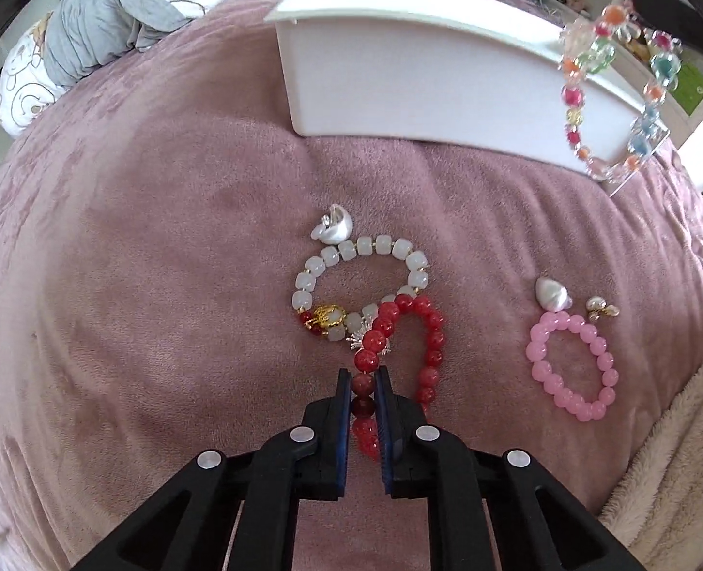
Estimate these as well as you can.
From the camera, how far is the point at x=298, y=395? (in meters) 0.130 m.
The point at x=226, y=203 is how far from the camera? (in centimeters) 15.6 cm.
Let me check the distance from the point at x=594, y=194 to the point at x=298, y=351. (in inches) 10.4 in.
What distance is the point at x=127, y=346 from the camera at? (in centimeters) 10.9 cm.
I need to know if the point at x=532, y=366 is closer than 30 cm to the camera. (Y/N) Y.
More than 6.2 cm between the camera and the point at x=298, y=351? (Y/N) Y.
